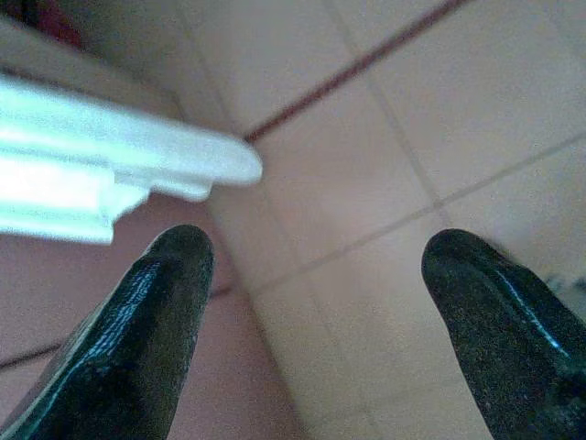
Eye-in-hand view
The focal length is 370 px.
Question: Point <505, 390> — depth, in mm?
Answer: Roughly 69 millimeters.

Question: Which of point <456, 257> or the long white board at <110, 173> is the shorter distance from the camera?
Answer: Point <456, 257>.

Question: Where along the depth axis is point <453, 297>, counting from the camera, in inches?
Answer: Roughly 3.4 inches.

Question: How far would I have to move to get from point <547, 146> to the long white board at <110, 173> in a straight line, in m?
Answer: Roughly 0.676 meters.

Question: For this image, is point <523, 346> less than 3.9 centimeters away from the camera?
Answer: Nope.

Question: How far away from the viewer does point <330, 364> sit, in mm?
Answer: Roughly 821 millimeters.

